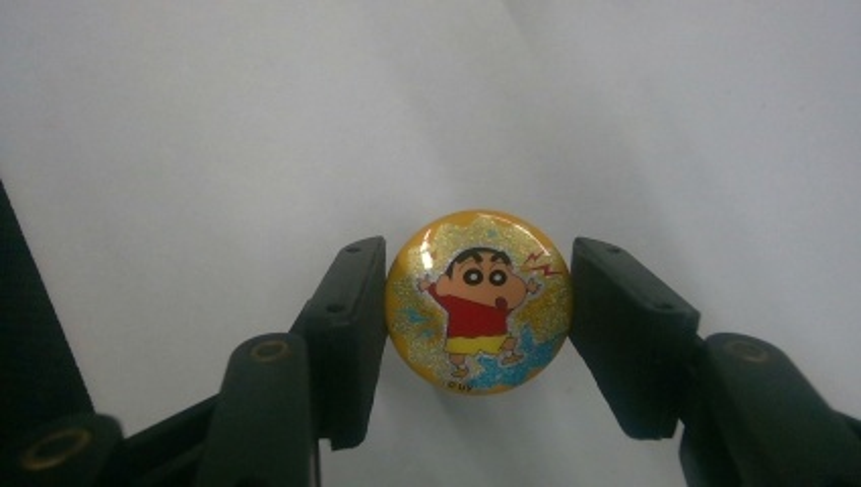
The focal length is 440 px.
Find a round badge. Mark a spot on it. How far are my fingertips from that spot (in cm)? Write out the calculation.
Where the fingertips would meet: pixel (464, 269), depth ≈ 11.2 cm
Round badge: pixel (480, 299), depth ≈ 8.4 cm
Forward = object depth - fingertip depth = 8.4 - 11.2 = -2.8 cm
Right of the fingertips ≈ 0.1 cm
Down from the fingertips ≈ 0.4 cm
Total distance = sqrt(forward^2 + right^2 + down^2) = sqrt((-2.8)^2 + 0.1^2 + 0.4^2) = 2.8 cm
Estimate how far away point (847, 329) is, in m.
0.136
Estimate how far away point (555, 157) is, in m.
0.138
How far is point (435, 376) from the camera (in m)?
0.087
